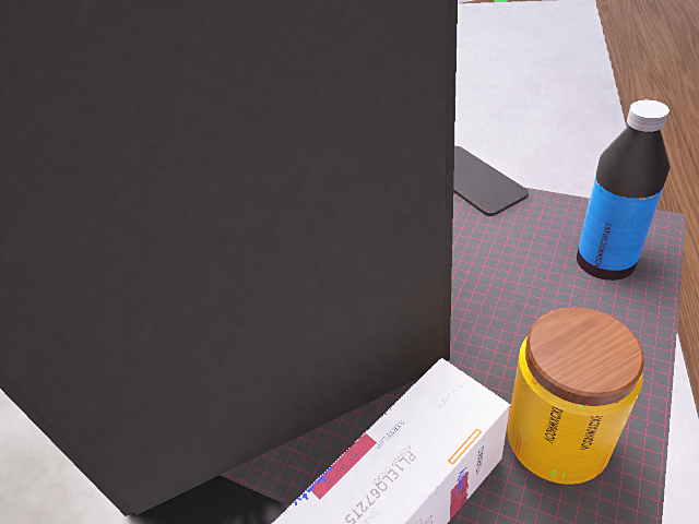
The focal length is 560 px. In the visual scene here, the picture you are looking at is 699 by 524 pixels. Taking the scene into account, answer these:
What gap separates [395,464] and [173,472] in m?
0.189

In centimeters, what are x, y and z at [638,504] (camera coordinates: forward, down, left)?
(43.0, 18.5, -22.0)

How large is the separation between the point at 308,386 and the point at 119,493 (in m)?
0.167

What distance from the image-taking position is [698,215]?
6.048 ft

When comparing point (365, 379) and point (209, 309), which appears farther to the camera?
point (365, 379)

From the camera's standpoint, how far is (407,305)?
45.4cm

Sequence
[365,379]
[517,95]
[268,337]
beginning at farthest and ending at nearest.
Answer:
[517,95]
[365,379]
[268,337]

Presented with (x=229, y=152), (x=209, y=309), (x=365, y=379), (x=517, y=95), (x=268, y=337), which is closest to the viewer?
(x=229, y=152)

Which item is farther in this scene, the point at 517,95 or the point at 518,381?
the point at 517,95

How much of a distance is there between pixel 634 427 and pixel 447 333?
172 millimetres

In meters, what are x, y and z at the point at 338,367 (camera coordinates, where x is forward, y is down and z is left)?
(0.464, 0.087, 0.009)

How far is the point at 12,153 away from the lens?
25.4cm

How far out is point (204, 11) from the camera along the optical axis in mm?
253

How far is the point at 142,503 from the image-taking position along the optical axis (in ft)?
1.513

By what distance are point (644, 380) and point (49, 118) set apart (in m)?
0.500

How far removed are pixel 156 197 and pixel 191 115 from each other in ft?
0.161

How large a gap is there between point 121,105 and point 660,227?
0.592 metres

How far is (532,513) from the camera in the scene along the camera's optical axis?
0.434 m

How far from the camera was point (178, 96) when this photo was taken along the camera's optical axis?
271 millimetres

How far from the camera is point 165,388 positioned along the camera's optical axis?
390 millimetres

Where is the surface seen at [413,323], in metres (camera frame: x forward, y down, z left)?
(0.473, 0.052, -0.054)

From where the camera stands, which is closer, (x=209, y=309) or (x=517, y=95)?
(x=209, y=309)

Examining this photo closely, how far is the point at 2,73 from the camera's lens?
0.234 metres
